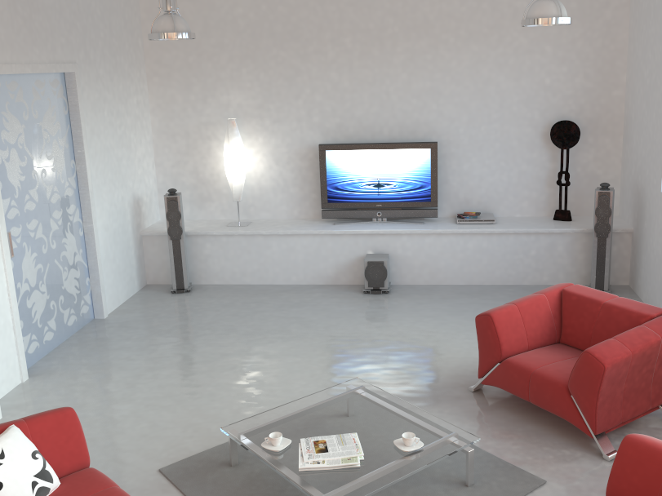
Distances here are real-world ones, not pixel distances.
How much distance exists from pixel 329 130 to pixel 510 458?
193 inches

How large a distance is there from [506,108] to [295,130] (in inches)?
96.7

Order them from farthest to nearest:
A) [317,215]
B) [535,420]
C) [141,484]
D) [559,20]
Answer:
1. [317,215]
2. [559,20]
3. [535,420]
4. [141,484]

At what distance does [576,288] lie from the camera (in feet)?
18.0

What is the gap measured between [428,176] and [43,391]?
4574mm

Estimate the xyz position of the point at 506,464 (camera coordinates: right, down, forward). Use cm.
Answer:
(109, 135, 450)

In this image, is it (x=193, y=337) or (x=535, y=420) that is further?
(x=193, y=337)

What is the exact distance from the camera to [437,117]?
27.1ft

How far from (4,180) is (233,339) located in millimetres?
2388

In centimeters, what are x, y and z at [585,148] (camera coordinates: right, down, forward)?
(290, -114, 813)

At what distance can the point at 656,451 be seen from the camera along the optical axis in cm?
332

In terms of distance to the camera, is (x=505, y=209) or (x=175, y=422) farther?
(x=505, y=209)

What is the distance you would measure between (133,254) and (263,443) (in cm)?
450

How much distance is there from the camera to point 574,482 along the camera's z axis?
4.29 m

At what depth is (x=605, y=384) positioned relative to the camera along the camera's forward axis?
14.6 ft

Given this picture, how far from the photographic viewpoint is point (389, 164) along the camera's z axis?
8.25 m

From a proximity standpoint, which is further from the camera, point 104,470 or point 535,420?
point 535,420

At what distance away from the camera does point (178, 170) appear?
29.1 feet

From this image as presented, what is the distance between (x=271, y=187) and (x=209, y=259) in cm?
115

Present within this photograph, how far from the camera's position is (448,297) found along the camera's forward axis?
7708 mm

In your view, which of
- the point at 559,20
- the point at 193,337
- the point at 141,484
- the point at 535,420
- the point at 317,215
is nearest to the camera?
the point at 141,484

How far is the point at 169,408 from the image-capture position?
18.0ft

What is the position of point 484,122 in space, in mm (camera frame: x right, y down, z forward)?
(1757, -1435, 8216)
